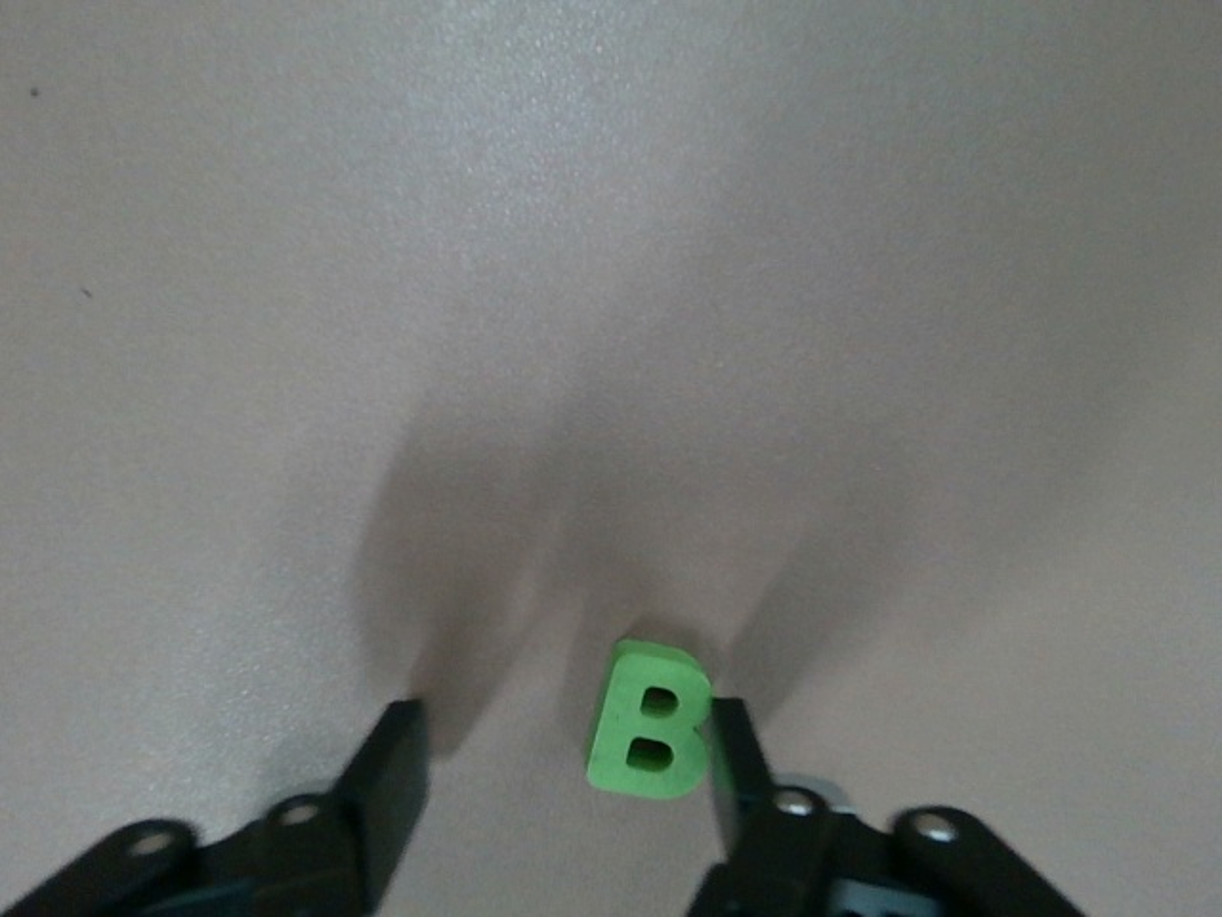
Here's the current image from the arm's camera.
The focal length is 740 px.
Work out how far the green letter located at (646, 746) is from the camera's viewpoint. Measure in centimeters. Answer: Looks like 15.5 centimeters.
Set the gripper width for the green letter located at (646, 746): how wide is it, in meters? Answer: 0.020 meters, roughly.
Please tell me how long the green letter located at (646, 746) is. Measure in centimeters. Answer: Roughly 3.1 centimeters at its longest.
